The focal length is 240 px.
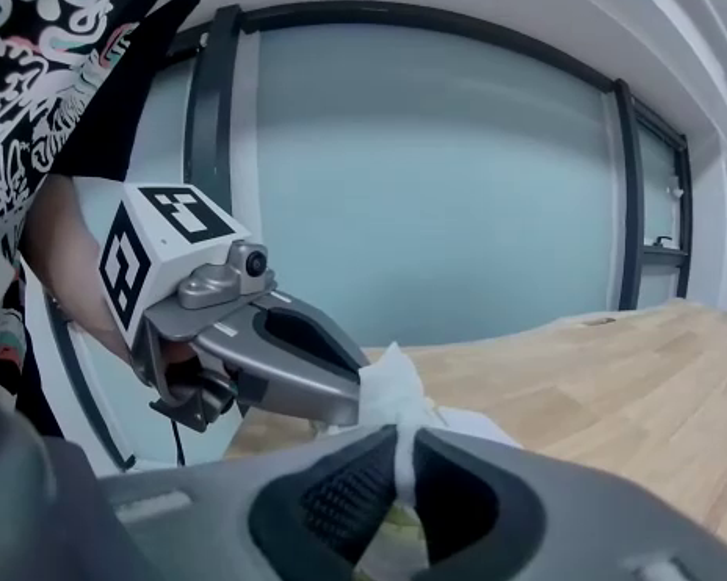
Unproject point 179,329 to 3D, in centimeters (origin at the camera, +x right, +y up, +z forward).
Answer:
(-9.7, -1.8, 11.1)

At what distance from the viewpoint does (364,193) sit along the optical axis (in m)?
0.728

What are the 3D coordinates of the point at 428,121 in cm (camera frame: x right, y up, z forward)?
(19.7, 56.7, 68.8)

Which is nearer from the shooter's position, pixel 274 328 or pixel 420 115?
pixel 274 328

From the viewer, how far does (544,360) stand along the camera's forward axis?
0.959ft

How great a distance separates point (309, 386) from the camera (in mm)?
118

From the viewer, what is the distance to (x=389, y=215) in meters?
0.741

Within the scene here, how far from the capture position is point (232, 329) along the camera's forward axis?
13.2cm

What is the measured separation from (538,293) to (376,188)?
739 millimetres

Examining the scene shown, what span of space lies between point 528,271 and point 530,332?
1.675ft

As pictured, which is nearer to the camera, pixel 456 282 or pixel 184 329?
pixel 184 329

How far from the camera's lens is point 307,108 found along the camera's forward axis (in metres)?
0.674

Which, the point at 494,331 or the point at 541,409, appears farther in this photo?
the point at 494,331

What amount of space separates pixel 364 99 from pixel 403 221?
428 mm

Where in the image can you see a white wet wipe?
[395, 381]

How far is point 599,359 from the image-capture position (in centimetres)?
25.6

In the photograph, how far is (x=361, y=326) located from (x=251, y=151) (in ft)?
2.212

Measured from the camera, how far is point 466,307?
2.627 feet
